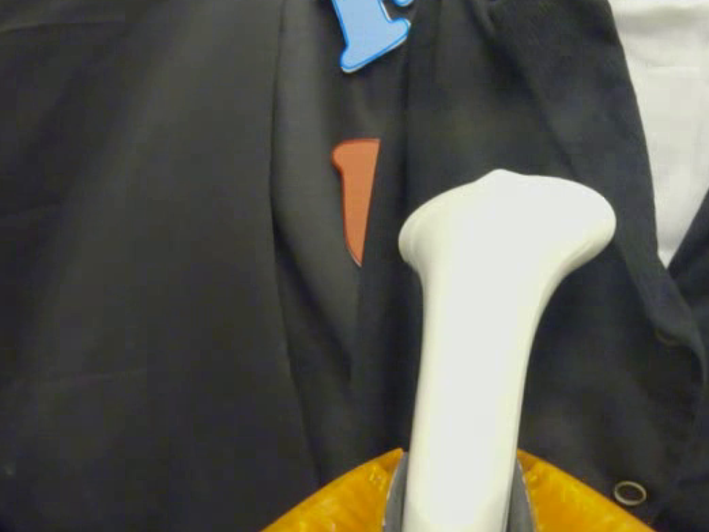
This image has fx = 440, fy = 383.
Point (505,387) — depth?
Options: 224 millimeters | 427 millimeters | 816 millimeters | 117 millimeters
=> 117 millimeters
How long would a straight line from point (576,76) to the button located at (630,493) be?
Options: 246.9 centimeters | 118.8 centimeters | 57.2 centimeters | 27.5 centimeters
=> 27.5 centimeters
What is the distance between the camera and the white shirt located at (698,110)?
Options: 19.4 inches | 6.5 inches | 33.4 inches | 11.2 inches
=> 6.5 inches
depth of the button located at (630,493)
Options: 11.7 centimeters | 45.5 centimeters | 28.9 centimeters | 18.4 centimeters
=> 18.4 centimeters
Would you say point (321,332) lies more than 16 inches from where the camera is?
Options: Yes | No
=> Yes
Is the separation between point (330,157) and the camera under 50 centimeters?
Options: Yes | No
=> No
